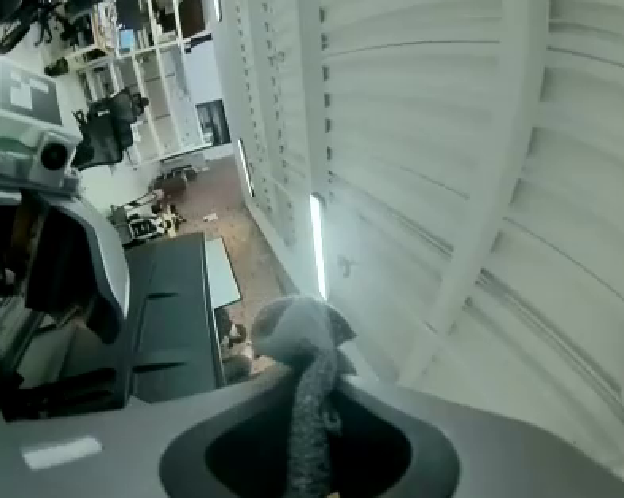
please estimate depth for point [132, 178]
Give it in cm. 423.6 cm
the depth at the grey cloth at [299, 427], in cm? 7.1 cm
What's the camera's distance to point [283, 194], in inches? 157.0 in
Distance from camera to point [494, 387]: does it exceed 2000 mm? No
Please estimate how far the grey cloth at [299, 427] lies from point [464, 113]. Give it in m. 1.335 m
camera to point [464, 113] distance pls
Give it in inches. 36.9 in
